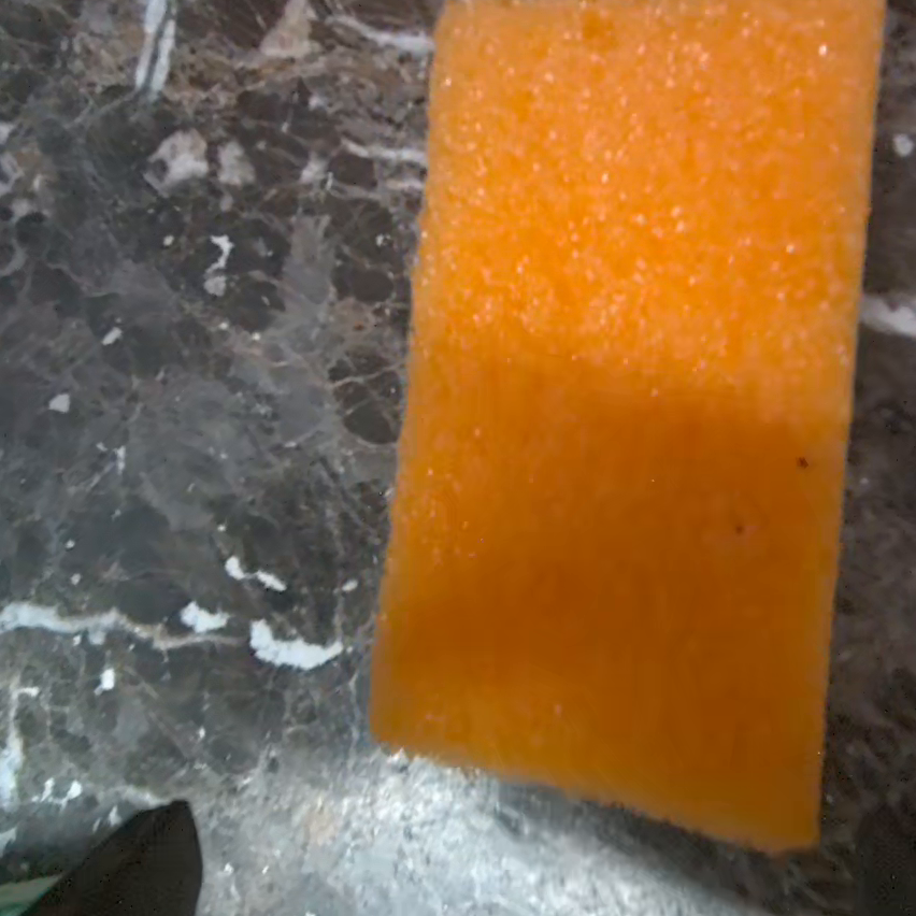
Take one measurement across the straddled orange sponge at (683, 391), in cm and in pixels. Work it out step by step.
Actual span ≈ 6.6 cm
Opposite edges: (408, 369), (850, 405)
Span in the image = sqrt((850 - 408)^2 + (405 - 369)^2) = 443 px
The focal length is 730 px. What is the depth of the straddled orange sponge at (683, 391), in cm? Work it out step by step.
Depth = focal length * actual span / span in the image = 730 * 6.6 / 443 = 10.9 cm
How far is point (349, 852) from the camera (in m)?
0.139
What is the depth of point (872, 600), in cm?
11.4
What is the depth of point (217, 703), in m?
0.150
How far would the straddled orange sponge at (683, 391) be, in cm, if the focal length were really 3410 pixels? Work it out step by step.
Depth = focal length * actual span / span in the image = 3410 * 6.6 / 443 = 50.8 cm
